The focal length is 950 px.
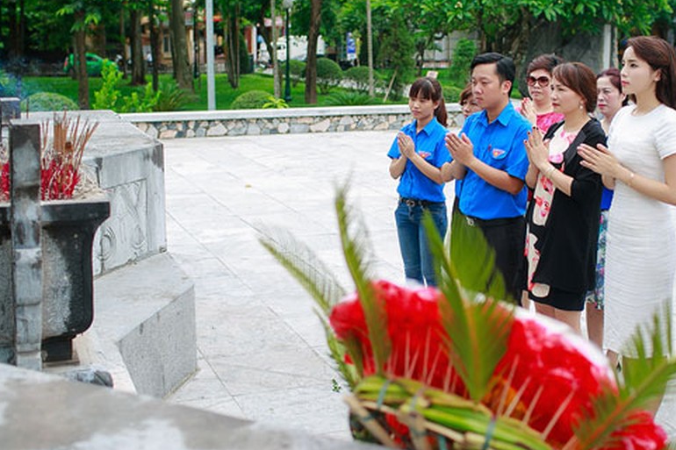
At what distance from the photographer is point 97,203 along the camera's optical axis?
342 centimetres

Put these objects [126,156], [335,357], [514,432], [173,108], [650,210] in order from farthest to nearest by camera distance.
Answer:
[173,108]
[126,156]
[650,210]
[335,357]
[514,432]

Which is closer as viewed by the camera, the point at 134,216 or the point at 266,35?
the point at 134,216

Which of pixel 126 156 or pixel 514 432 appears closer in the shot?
pixel 514 432

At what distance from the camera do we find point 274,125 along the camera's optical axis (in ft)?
58.9

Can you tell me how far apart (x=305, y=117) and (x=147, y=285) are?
12773 mm

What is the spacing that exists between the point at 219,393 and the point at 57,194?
1976mm

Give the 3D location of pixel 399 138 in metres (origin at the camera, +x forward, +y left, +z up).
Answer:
(5.31, -0.34, 0.49)

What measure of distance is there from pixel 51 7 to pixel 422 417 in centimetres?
2677

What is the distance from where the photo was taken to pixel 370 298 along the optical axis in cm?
146

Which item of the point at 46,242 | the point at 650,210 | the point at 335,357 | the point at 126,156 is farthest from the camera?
the point at 126,156

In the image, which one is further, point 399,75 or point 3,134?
point 399,75

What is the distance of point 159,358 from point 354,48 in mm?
43158

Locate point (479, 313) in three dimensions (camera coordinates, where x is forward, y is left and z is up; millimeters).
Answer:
(1328, -199, -125)

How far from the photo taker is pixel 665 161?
4.00 m

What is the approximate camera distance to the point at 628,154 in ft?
13.5

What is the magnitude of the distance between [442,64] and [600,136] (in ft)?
139

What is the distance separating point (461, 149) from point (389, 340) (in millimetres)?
3388

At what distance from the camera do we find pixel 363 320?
149 cm

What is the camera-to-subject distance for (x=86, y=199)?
136 inches

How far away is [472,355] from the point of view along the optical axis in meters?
1.33

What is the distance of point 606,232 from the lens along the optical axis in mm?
4908

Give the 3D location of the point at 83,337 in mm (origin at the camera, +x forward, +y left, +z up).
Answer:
(3965, 1028, -454)
